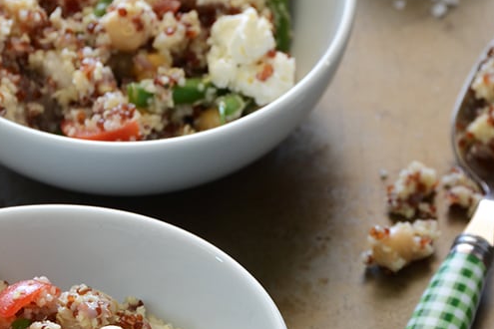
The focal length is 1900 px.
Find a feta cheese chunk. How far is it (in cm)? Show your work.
Pixel: (248, 58)
Edges: (219, 18), (278, 97)
Size in the image = √((278 − 219)² + (97 − 18)²) = 99 px
True size ≈ 3.2 cm
Distance from the camera = focal length × true size ÷ size in the image = 1900 × 3.2 ÷ 99 = 61.4 cm
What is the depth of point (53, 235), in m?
0.554
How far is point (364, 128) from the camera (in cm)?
65.1
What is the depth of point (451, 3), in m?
0.695
